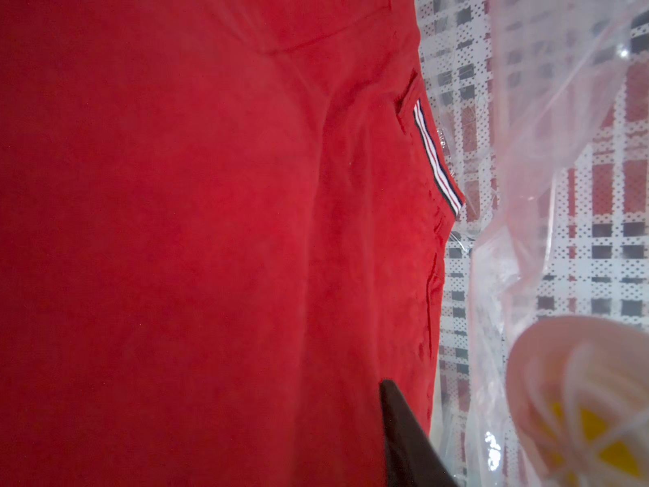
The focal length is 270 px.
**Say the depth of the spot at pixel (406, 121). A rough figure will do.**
Roughly 19 cm from the viewpoint.

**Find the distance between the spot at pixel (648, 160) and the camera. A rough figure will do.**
34 cm, roughly.

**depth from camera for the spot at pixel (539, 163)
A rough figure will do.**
41 cm or so.

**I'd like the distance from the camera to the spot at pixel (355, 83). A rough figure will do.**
The depth is 14 cm.

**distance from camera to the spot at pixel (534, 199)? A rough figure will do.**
About 42 cm.

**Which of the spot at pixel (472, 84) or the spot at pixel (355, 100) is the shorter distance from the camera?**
The spot at pixel (355, 100) is closer to the camera.

